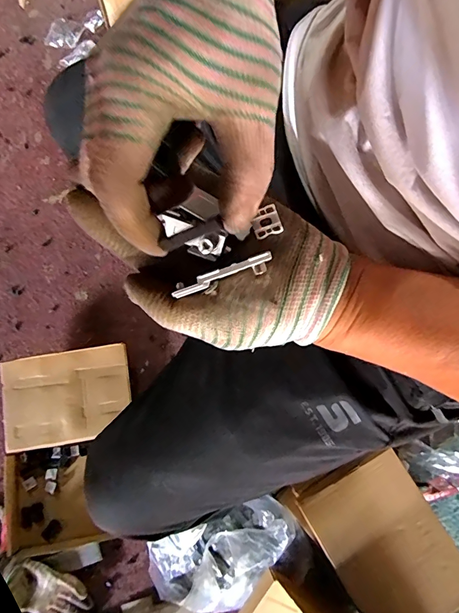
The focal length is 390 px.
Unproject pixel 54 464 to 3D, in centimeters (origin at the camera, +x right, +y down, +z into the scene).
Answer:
(-36.0, 32.5, 79.9)

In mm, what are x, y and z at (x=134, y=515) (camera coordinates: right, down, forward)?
(-85, 186, 348)

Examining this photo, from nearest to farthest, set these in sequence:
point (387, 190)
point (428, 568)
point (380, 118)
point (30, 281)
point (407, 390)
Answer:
point (380, 118)
point (387, 190)
point (407, 390)
point (428, 568)
point (30, 281)

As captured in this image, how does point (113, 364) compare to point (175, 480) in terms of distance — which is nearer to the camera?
point (175, 480)

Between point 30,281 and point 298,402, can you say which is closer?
point 298,402

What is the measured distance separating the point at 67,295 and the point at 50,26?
78.1 cm

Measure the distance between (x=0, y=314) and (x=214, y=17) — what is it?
35.36 inches

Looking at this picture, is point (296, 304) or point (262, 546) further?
point (262, 546)

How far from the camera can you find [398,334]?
9.15 inches

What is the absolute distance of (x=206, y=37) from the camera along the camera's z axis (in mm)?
167

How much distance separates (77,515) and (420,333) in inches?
31.22

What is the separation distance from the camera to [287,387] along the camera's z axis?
308 millimetres

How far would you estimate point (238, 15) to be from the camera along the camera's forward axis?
17.0cm

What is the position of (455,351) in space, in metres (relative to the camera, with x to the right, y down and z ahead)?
(0.127, 0.025, 0.219)

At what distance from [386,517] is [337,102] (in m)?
0.64

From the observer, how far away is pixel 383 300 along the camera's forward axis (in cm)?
24.0

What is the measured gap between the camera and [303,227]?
0.26m

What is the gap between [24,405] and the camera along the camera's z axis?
0.78 metres

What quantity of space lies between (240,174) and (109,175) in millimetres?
61

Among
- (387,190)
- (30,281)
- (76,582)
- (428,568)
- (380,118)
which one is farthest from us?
(30,281)

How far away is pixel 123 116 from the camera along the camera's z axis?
0.17 meters

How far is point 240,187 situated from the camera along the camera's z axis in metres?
0.19

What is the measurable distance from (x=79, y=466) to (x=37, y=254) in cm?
48.6
